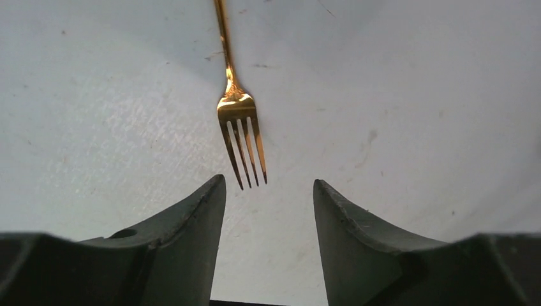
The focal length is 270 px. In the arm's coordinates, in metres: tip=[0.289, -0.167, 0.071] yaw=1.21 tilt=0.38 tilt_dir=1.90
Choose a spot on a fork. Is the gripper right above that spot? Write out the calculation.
Fork: pixel (237, 103)
Going straight down, the gripper lands at: (243, 127)
Error right in the picture ~ -0.002 m
Error up in the picture ~ 0.020 m
Picture right, in the arm's axes = (cos(yaw), sin(yaw)) = (cos(1.21), sin(1.21)) = (0.353, 0.936)
Picture up, in the arm's axes = (-sin(yaw), cos(yaw)) = (-0.936, 0.353)
Move = error right * picture right + error up * picture up = -0.002 * (0.353, 0.936) + 0.020 * (-0.936, 0.353) = (-0.019, 0.005) m
Target = tip + move = (0.289, -0.167) + (-0.019, 0.005) = (0.270, -0.162) m
Length of the move = sqrt((-0.019)**2 + 0.005**2) = 0.01965 m
Lined up (within 0.02 m)? 0.01965 < 0.02, so yes
